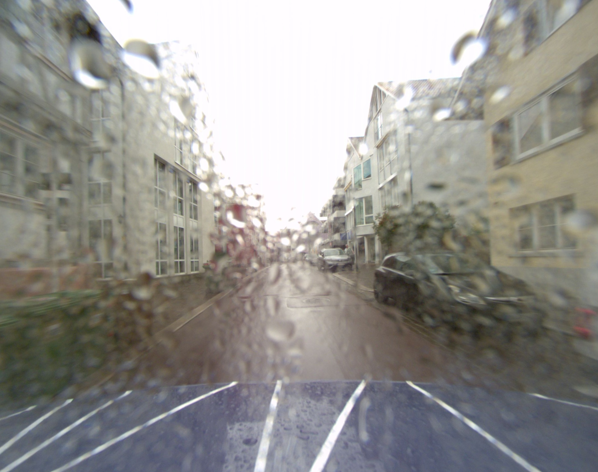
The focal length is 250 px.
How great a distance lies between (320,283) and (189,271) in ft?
26.3

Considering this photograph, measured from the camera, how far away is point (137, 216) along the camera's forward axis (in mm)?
10190

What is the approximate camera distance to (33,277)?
432 centimetres

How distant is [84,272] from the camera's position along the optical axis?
533cm

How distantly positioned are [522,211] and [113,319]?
11.3 metres

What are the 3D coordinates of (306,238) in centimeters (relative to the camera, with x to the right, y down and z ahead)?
(169, 107, 7418)

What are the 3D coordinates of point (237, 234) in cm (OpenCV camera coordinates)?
(-861, -18, 3416)

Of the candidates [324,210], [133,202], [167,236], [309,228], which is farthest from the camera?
[309,228]

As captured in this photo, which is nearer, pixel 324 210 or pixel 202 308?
pixel 202 308

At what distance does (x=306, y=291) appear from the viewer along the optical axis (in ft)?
32.1

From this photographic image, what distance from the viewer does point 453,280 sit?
16.0 ft

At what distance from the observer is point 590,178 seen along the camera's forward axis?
20.7ft

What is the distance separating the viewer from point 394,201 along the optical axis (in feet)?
65.4

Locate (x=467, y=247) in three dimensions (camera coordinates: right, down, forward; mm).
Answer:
(6590, 499, 10471)

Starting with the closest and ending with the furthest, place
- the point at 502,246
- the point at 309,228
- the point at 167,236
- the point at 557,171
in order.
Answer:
the point at 557,171, the point at 502,246, the point at 167,236, the point at 309,228

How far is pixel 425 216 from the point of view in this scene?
13702 mm

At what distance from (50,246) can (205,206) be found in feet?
39.9

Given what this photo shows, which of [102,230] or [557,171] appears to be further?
[102,230]

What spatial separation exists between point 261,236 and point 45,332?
41242mm

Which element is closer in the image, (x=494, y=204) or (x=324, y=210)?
(x=494, y=204)

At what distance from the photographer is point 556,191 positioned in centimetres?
702

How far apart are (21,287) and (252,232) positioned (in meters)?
31.5

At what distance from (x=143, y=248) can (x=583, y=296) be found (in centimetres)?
1211
